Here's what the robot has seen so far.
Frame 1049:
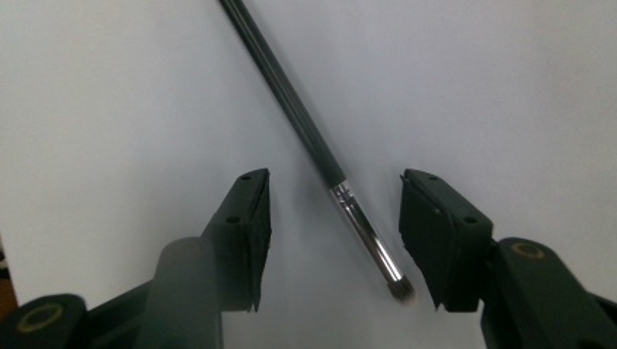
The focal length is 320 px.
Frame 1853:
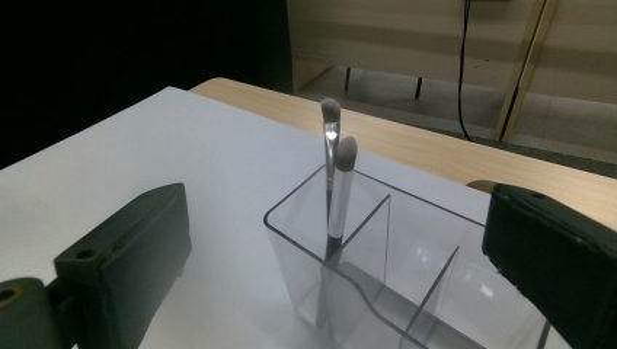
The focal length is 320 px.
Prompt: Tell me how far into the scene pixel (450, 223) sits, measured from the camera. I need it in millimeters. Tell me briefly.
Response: I'd say 158mm.

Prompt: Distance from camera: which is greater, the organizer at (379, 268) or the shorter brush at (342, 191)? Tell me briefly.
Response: The organizer is more distant.

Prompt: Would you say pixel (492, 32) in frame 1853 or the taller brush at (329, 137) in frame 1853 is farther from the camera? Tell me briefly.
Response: Pixel (492, 32) in frame 1853 is farther.

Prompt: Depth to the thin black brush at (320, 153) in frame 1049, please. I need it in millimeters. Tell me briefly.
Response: Close to 113mm.

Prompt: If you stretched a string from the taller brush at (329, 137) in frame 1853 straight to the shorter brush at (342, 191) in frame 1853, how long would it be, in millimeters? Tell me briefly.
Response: About 65mm, straight-line.

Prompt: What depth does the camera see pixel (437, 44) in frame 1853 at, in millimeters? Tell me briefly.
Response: That's 1273mm.

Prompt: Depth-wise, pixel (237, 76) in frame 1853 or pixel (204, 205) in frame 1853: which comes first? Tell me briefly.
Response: Going with pixel (204, 205) in frame 1853.

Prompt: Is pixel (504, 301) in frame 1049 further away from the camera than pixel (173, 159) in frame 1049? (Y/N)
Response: N

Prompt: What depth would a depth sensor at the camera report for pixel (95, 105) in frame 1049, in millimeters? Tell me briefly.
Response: 127mm or so.

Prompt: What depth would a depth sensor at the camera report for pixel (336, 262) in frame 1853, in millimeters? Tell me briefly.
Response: Roughly 155mm from the viewpoint.

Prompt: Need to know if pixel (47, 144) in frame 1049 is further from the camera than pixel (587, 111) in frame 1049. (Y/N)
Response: Y

